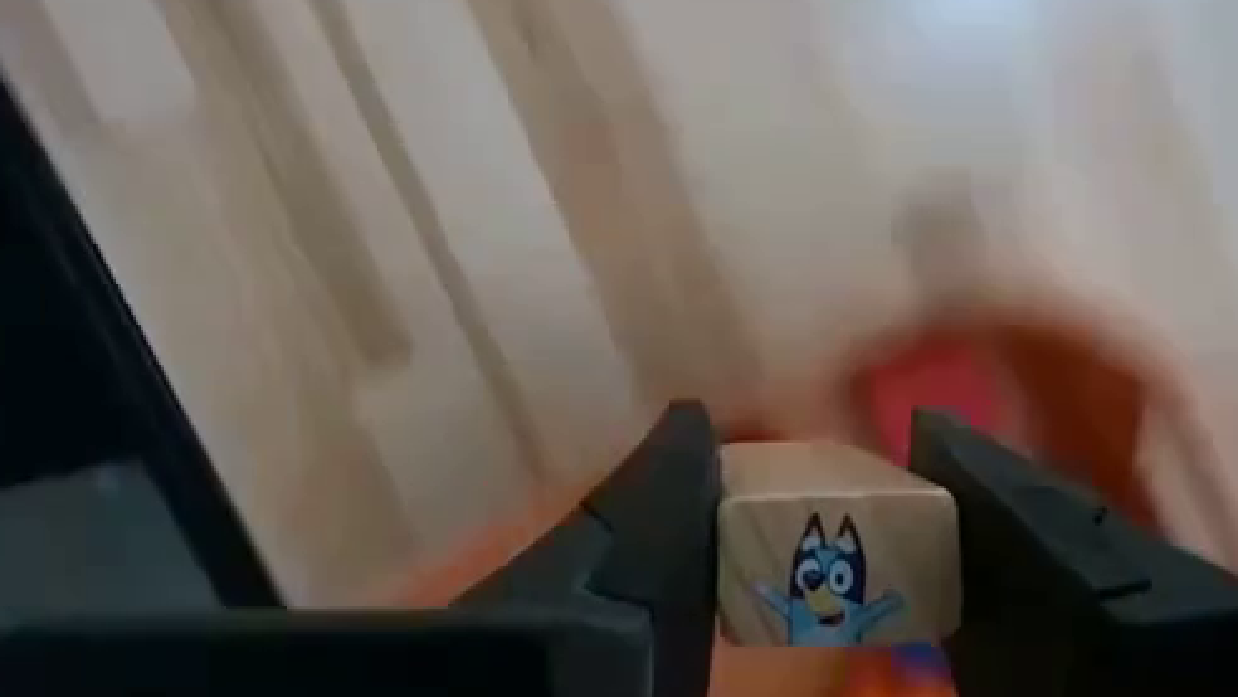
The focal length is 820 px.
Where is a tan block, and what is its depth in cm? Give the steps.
Position in the image: (839, 529)
Edge pixels: (720, 544), (957, 544)
Size in the image = 957 - 720 = 237 px
Real size ≈ 2.5 cm
Distance from the camera = focal length · real size / size in the image = 820 · 2.5 / 237 = 8.6 cm
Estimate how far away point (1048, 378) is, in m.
0.25
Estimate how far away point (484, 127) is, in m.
0.25
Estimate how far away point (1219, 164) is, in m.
0.24
